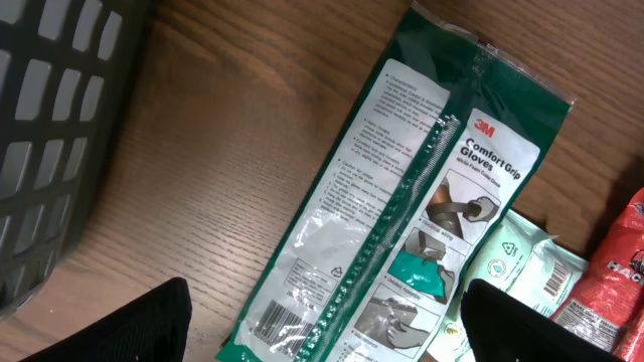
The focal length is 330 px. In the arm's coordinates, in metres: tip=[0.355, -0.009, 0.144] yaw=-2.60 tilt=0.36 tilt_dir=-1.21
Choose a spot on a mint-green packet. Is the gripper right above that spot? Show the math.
Mint-green packet: pixel (513, 262)
Going straight down, the gripper lands at: (309, 208)
Offset right in the picture ≈ 0.146 m
Offset up in the picture ≈ -0.038 m
Picture right, in the arm's axes = (cos(yaw), sin(yaw)) = (cos(-2.60), sin(-2.60)) = (-0.857, -0.516)
Picture up, in the arm's axes = (-sin(yaw), cos(yaw)) = (0.516, -0.857)
Move = offset right × picture right + offset up × picture up = 0.146 × (-0.857, -0.516) + (-0.038) × (0.516, -0.857) = (-0.145, -0.043) m
Target = tip + move = (0.355, -0.009) + (-0.145, -0.043) = (0.210, -0.052) m
Length of the move = √((-0.145)² + (-0.043)²) = 0.151 m
Lined up (within 0.02 m)? 0.151 ≥ 0.02, so no
